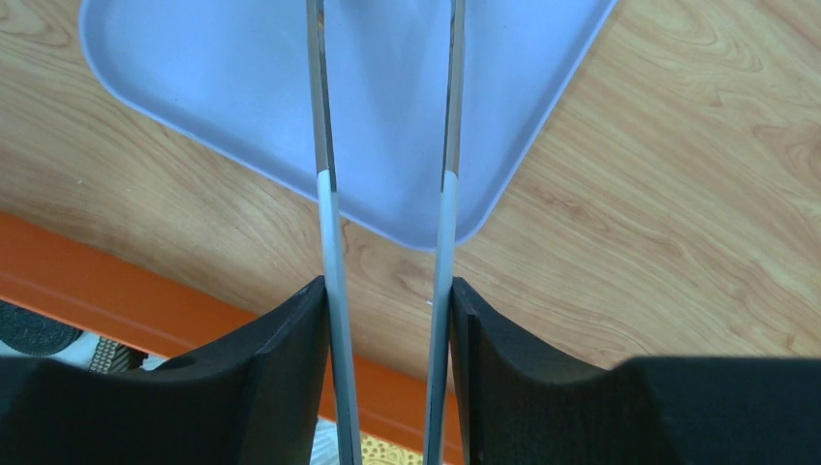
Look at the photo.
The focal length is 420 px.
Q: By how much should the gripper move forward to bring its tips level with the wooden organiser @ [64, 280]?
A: 2.8 cm
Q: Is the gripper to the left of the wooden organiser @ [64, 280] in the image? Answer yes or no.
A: no
